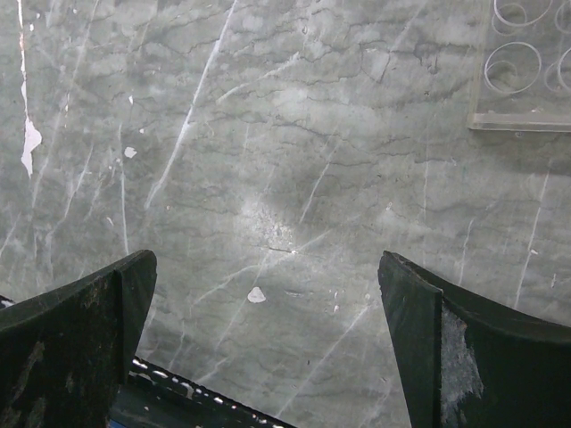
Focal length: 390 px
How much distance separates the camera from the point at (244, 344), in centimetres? Its depth is about 21.7 centimetres.
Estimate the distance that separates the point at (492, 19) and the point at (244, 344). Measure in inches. My estimate is 7.5 inches.
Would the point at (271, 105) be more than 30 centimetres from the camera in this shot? No
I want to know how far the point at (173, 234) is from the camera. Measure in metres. I'd say 0.218 metres.
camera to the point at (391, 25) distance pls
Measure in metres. The camera is 0.153 metres from the point at (391, 25).
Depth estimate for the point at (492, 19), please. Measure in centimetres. About 14.1 centimetres from the camera.
